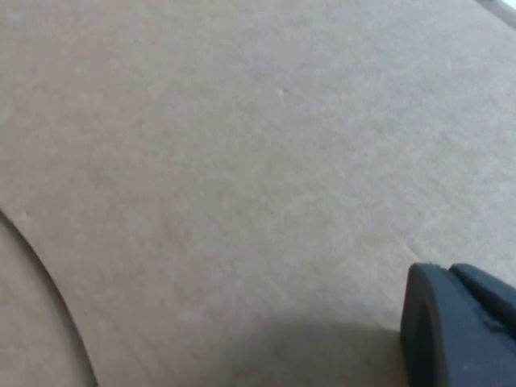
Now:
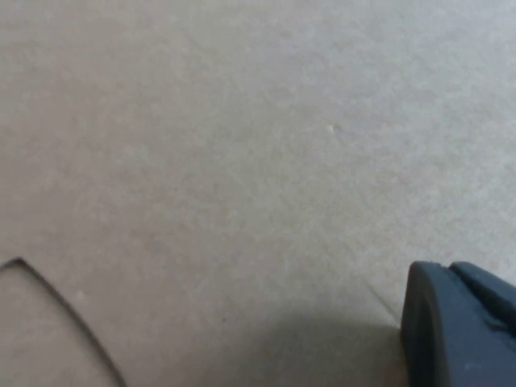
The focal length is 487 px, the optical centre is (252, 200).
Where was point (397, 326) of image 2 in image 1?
moved
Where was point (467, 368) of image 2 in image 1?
on the gripper
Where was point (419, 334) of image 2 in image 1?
on the gripper
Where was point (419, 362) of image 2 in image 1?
on the gripper
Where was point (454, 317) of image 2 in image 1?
on the gripper
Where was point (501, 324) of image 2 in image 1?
on the gripper
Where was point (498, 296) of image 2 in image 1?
on the gripper
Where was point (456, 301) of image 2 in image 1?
on the gripper
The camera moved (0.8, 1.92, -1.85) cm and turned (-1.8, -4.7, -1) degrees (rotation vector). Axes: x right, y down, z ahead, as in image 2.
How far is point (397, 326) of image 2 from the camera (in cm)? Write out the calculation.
Same point in image 1: it moved, so can't triangulate
Depth ≈ 12.0 cm
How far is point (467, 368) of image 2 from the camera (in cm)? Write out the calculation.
Same point in image 1: it moves with the camera, so can't triangulate
Depth ≈ 7.3 cm
